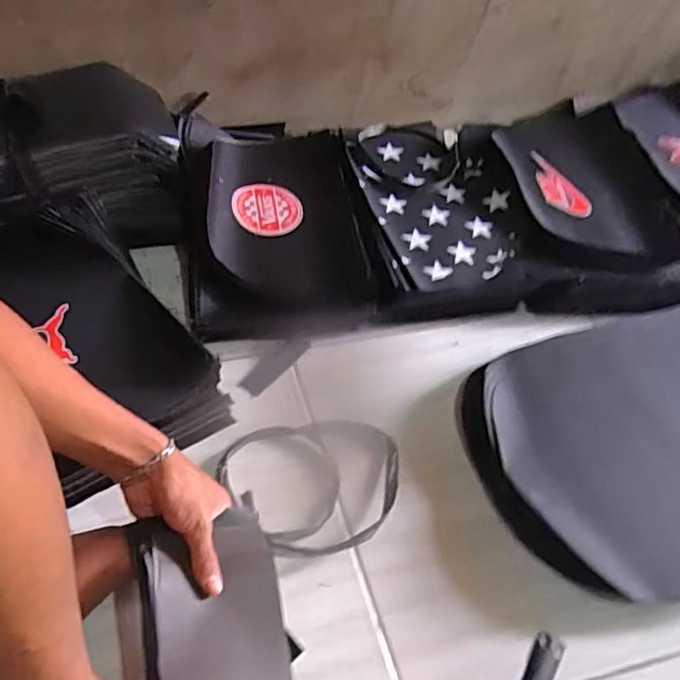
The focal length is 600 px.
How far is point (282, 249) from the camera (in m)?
0.75
